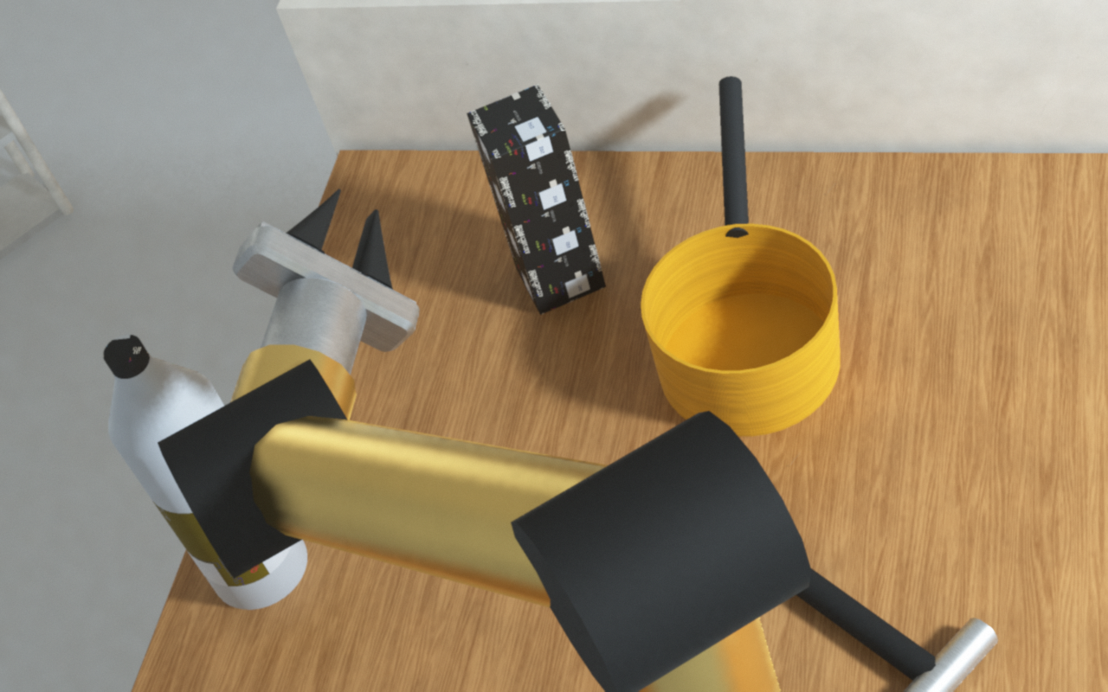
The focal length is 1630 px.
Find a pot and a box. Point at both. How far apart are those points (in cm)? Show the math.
Pot: at (743, 310), depth ≈ 151.9 cm
Box: at (537, 197), depth ≈ 145.9 cm
Difference in the image plane ≈ 21.6 cm
Depth difference = 151.9 - 145.9 = 6.0 cm
Distance = sqrt(difference in the image plane^2 + depth difference^2) = sqrt(21.6^2 + 6.0^2) = 22.4 cm
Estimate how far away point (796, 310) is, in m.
1.507
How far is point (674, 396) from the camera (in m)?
1.441
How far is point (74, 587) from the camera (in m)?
2.568
